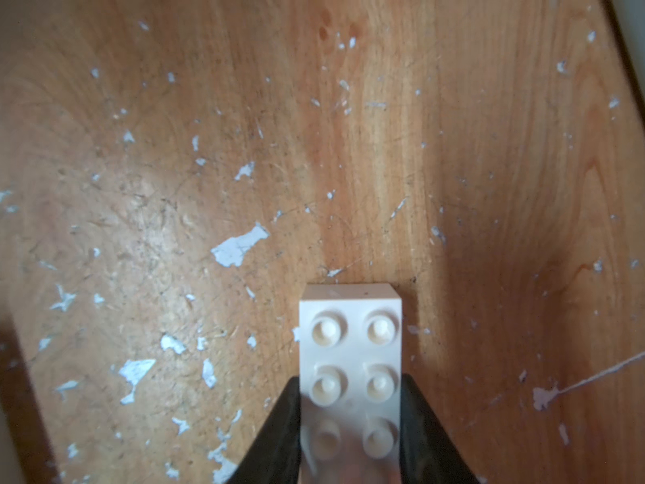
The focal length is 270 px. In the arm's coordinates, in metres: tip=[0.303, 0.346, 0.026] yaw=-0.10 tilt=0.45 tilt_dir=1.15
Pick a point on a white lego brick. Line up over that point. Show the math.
White lego brick: pixel (351, 335)
Where the gripper would land: (353, 392)
Error right in the picture: about -0.002 m
Error up in the picture: about 0.022 m
Picture right, in the arm's axes = (cos(yaw), sin(yaw)) = (cos(-0.10), sin(-0.10)) = (0.995, -0.100)
Picture up, in the arm's axes = (-sin(yaw), cos(yaw)) = (0.100, 0.995)
Move = error right * picture right + error up * picture up = -0.002 * (0.995, -0.100) + 0.022 * (0.100, 0.995) = (0.000, 0.022) m
New position = tip + move = (0.303, 0.346) + (0.000, 0.022) = (0.303, 0.368) m
Length of the move = sqrt(0.000^2 + 0.022^2) = 0.022 m
Already lined up (within 0.02 m)? 0.022 >= 0.02, so no
